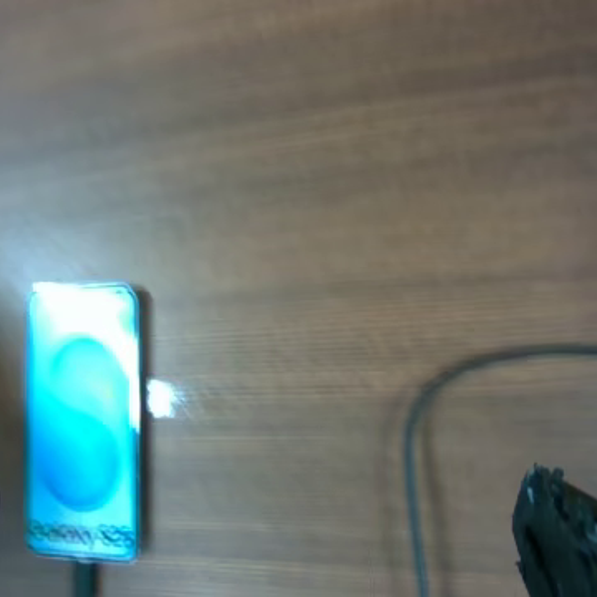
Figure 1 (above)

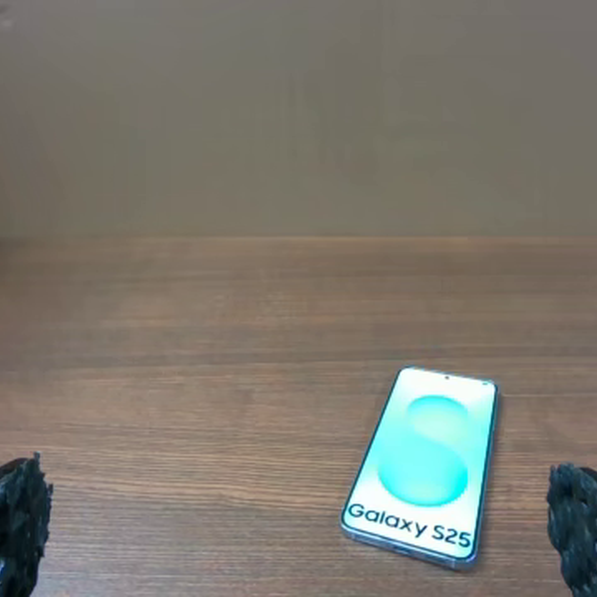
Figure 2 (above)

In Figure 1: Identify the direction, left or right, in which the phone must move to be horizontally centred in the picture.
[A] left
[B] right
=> B
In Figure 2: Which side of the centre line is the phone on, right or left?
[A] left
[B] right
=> B
